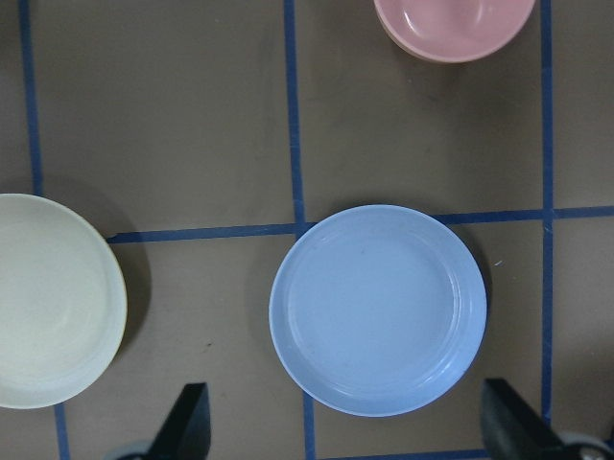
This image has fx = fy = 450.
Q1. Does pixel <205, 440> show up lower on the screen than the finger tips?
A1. Yes.

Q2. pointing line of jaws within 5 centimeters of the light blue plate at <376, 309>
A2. no

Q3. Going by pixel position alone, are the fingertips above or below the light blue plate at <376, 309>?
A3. The fingertips appear below the light blue plate at <376, 309> in the shot.

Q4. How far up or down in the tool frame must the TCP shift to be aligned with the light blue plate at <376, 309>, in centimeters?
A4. Shift 4.9 centimeters down.

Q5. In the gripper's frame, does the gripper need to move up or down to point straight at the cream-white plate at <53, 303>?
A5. It's down in the gripper's frame.

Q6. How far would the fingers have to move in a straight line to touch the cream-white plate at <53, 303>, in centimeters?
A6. The cream-white plate at <53, 303> is 36.9 centimeters away.

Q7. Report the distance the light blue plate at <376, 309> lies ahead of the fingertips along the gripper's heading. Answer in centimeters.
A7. The light blue plate at <376, 309>: 26.8 centimeters.

